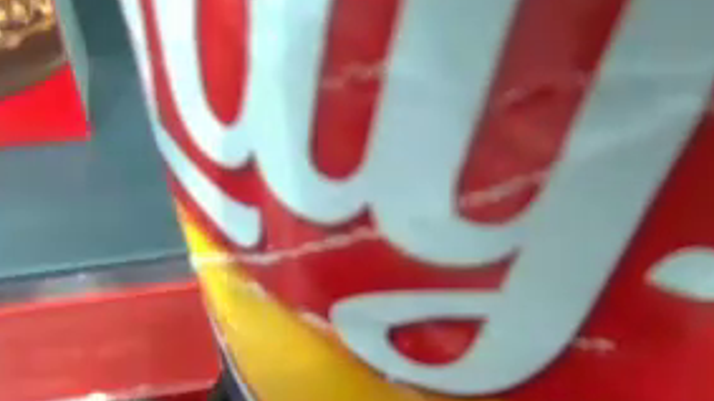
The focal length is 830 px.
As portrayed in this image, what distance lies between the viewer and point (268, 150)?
0.157 feet

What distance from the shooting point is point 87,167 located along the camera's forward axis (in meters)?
0.293

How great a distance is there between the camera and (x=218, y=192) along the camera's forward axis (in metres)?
0.052

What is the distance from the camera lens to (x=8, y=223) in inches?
10.83

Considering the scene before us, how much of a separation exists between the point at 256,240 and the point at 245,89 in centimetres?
1.0

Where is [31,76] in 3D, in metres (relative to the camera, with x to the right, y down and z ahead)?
(-0.100, -0.037, 0.278)

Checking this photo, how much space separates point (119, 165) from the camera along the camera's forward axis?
0.295 m

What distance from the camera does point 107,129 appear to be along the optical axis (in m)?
0.305

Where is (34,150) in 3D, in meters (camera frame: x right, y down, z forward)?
(-0.107, -0.016, 0.296)

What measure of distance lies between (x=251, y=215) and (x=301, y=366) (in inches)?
0.46

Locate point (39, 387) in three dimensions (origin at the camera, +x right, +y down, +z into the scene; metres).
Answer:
(-0.098, 0.058, 0.265)

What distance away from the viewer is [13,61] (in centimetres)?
27.2

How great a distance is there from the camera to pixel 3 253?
0.267 m

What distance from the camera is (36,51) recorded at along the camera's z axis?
27.1cm
